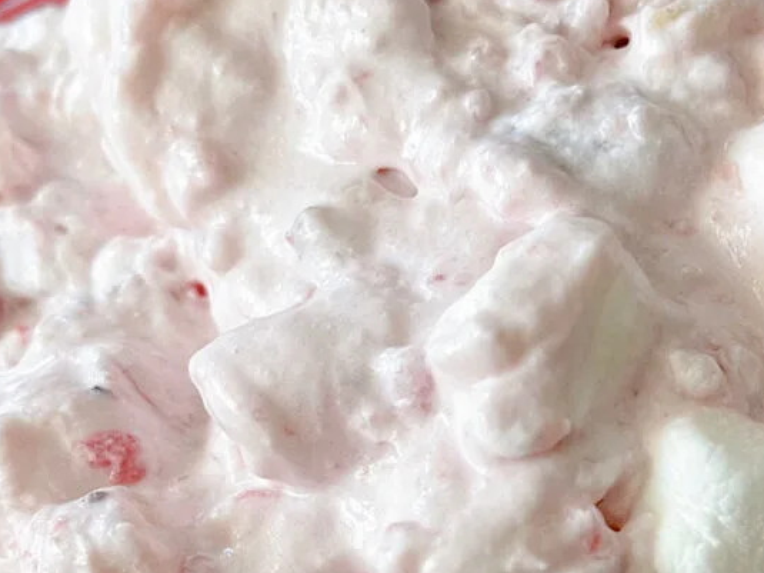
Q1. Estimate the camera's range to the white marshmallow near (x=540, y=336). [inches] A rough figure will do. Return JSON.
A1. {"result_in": 5}

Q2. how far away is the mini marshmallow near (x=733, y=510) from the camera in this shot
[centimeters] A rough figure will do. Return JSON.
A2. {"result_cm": 13}

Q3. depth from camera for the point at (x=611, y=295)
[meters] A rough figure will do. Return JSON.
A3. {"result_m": 0.13}

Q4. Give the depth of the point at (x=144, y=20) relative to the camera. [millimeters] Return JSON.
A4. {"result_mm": 151}

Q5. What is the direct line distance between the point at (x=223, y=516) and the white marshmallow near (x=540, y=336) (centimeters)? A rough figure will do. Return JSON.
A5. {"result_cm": 3}

